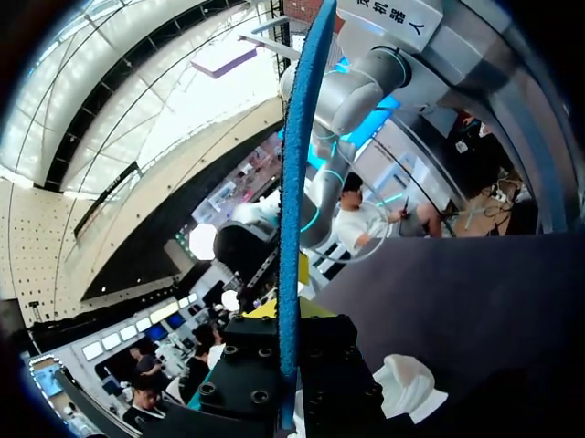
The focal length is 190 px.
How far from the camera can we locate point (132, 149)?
342.0cm

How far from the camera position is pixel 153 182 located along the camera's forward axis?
457.7cm

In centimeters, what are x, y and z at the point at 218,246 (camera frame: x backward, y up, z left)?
(-27.9, -3.6, 11.0)

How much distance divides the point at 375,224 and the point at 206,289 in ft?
20.329

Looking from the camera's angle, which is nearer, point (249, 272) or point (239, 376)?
point (239, 376)

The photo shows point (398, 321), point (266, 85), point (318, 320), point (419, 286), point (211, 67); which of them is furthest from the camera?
point (266, 85)

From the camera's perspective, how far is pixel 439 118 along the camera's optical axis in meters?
1.229

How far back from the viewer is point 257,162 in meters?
5.935

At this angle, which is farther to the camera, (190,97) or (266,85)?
(266,85)

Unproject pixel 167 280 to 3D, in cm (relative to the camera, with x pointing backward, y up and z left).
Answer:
(-545.6, -196.2, 423.1)

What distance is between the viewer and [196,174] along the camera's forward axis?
4.926 meters

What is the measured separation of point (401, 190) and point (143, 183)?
647.3cm

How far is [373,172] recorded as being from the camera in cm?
363.2

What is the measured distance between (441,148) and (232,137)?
17.018ft

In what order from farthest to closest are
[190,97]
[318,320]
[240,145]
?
1. [240,145]
2. [190,97]
3. [318,320]

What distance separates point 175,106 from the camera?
3.390m

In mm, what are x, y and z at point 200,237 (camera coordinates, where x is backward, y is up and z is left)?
(-4608, -367, 2335)

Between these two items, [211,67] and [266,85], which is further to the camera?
[266,85]

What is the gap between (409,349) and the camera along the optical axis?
0.249m

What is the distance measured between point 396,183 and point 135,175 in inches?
242.96

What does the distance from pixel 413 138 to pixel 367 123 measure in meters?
0.468

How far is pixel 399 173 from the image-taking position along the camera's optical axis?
2.524m

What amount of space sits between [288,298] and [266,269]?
22.4 cm
